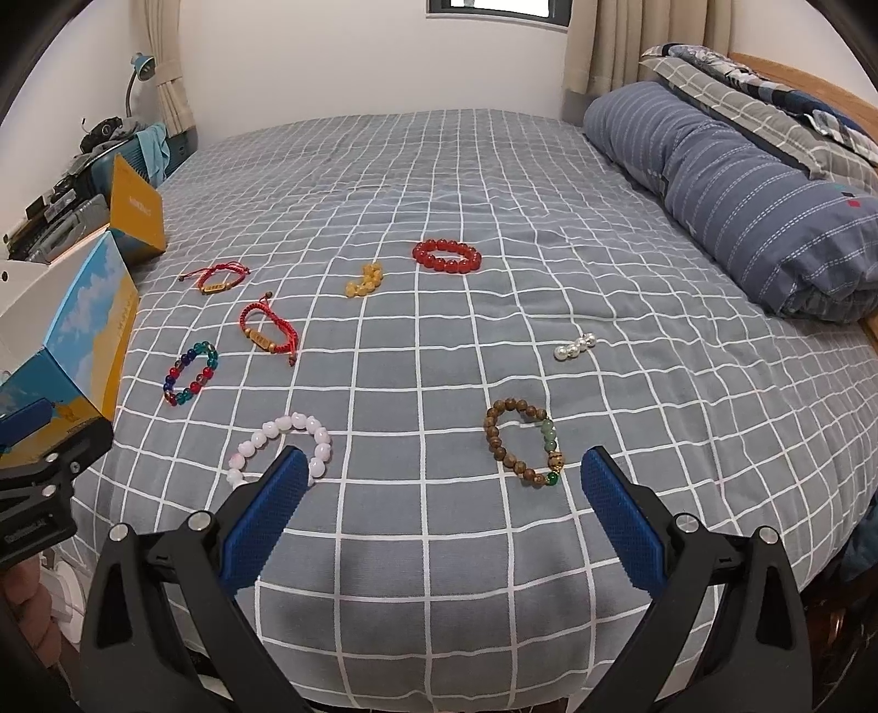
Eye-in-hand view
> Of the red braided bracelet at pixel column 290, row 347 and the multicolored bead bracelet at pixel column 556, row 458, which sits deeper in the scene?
the red braided bracelet
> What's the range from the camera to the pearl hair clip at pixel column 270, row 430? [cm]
~21.3 cm
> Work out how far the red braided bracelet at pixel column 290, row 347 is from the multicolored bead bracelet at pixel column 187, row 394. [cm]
~11.1 cm
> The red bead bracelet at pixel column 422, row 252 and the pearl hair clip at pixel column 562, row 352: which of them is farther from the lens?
the red bead bracelet
